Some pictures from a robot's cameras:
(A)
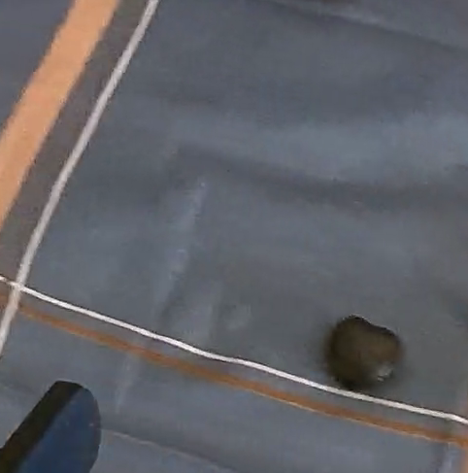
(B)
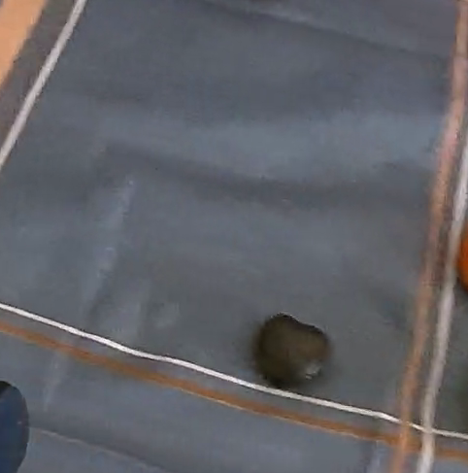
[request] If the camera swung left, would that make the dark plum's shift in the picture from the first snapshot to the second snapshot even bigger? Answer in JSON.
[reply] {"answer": "no"}
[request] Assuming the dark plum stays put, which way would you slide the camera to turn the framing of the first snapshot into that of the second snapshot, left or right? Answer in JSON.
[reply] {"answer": "right"}
